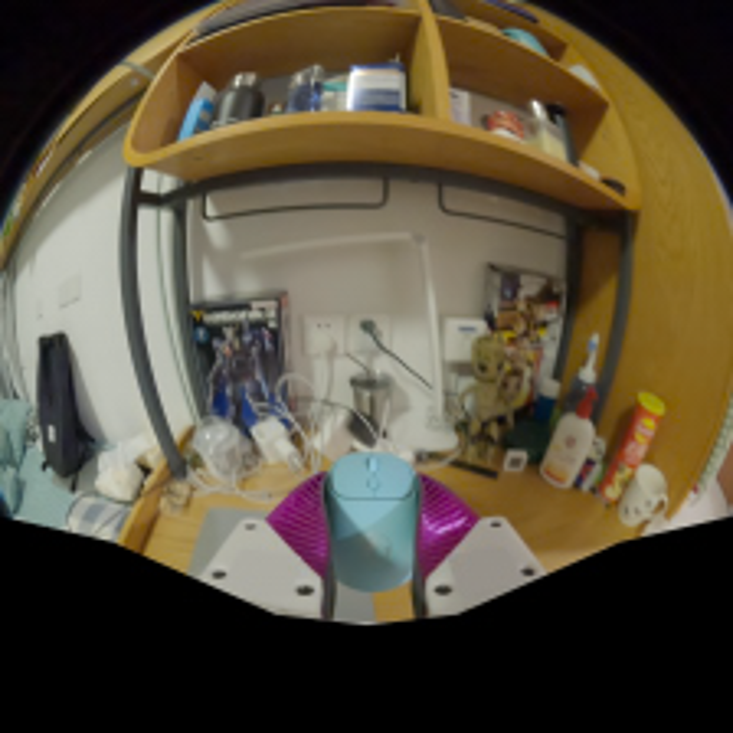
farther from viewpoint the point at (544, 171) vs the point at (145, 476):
the point at (145, 476)
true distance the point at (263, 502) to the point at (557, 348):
27.7 inches
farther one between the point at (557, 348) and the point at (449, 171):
the point at (557, 348)
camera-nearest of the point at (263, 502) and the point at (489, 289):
the point at (263, 502)
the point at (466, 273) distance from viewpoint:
22.1 inches
